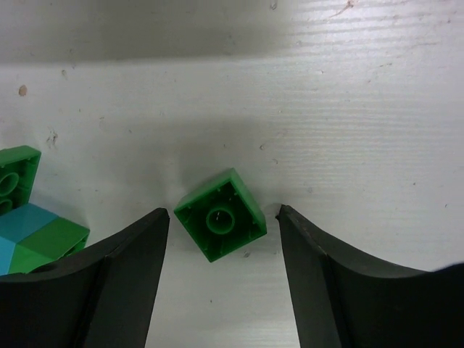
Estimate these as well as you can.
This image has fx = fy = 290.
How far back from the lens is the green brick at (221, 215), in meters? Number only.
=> 0.146
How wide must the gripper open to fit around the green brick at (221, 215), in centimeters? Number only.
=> 3.6
